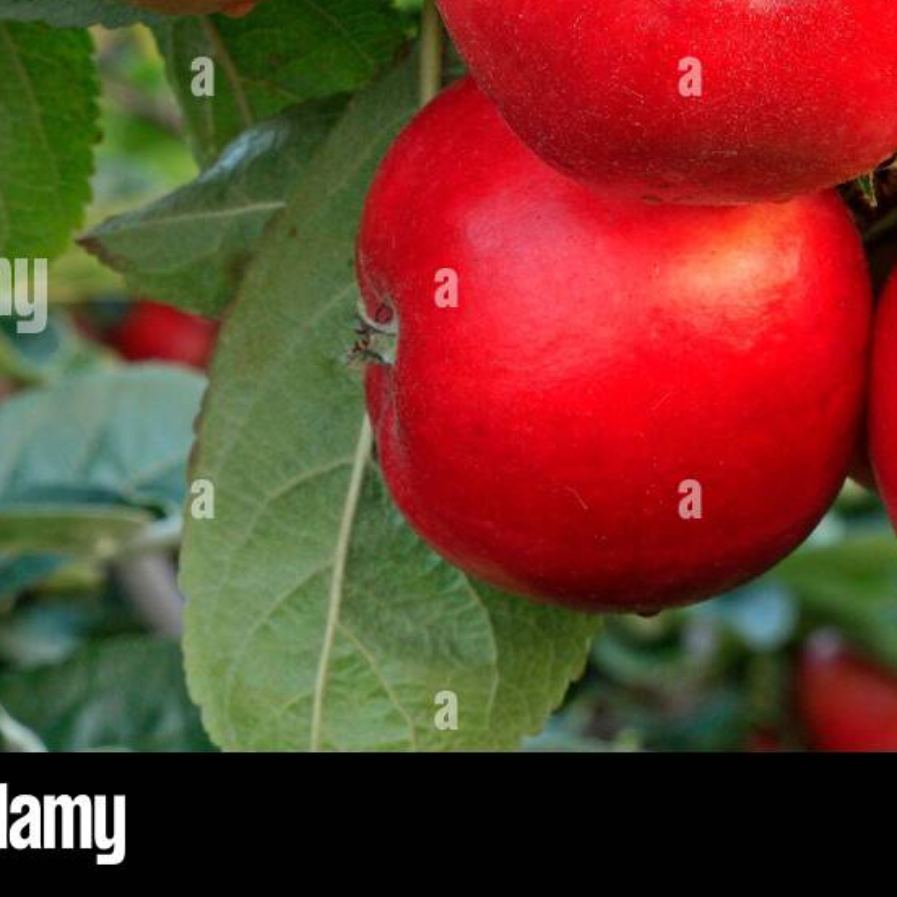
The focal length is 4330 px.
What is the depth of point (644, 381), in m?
0.513
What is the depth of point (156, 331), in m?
1.260
